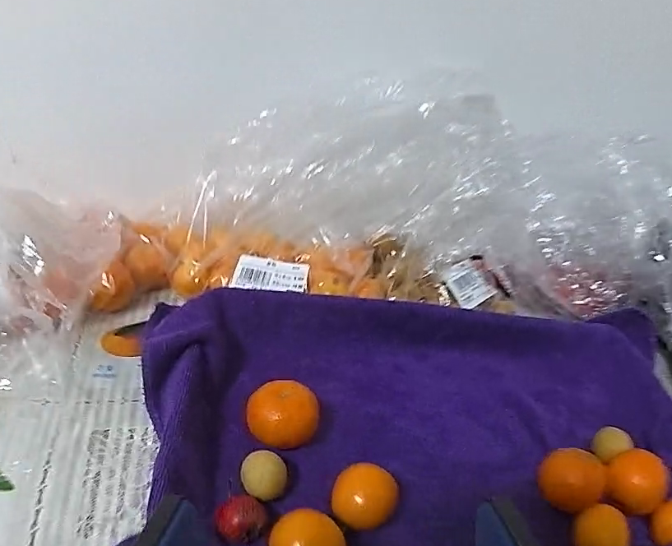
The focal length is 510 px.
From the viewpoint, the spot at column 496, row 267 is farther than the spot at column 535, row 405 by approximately 8 cm.
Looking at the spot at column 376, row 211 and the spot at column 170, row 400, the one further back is the spot at column 376, row 211.
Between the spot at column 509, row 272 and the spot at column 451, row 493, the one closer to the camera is the spot at column 451, row 493.
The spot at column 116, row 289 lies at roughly 36 cm from the camera.
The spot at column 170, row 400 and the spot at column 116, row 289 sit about 14 cm from each other.
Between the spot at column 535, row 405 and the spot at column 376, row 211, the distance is 20 cm.
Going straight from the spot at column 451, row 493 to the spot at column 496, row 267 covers 20 cm.
